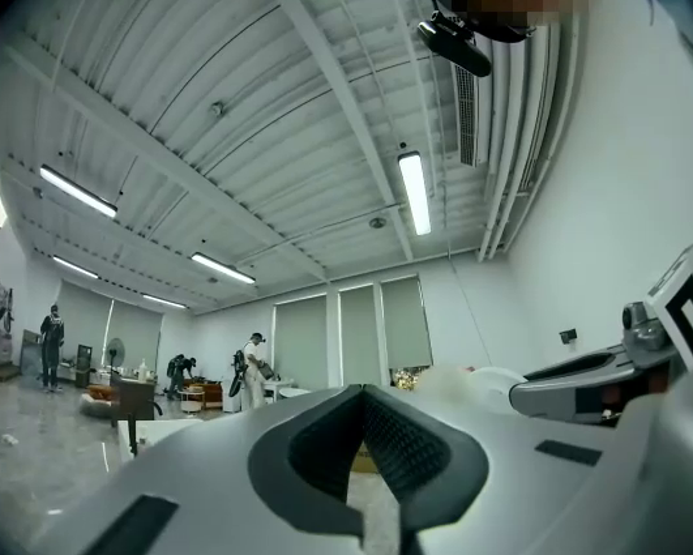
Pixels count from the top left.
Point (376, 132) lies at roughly 147 centimetres from the camera.
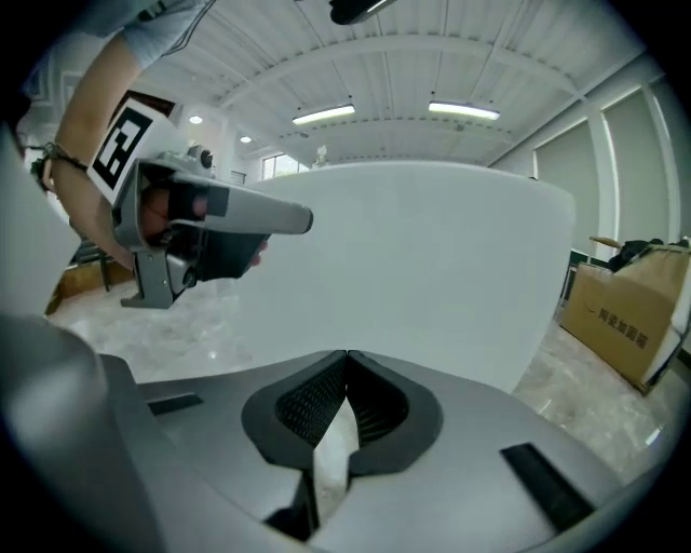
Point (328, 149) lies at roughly 406 centimetres from the camera.
